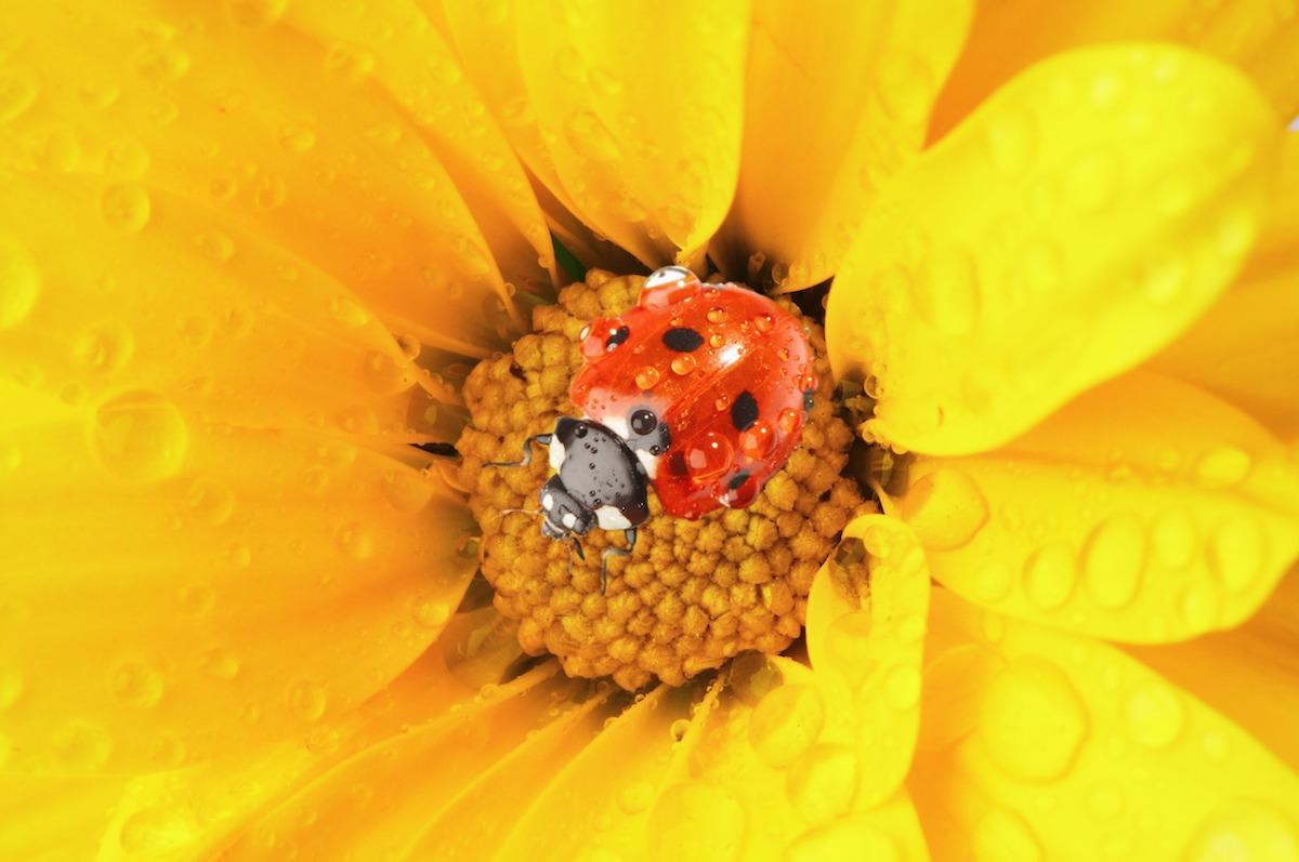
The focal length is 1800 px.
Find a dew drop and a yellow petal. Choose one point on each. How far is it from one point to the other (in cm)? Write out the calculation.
Dew drop: pixel (1032, 720), depth ~ 4.2 cm
Yellow petal: pixel (1048, 244), depth ~ 3.6 cm
Offset in the image plane ~ 1.0 cm
Depth offset = 4.2 - 3.6 = 0.6 cm
Straight-line distance = sqrt(offset in the image plane**2 + depth offset**2) = sqrt(1.0**2 + 0.6**2) = 1.2 cm
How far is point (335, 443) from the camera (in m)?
0.05
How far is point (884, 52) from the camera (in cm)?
4.1
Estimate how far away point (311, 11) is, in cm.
4.5
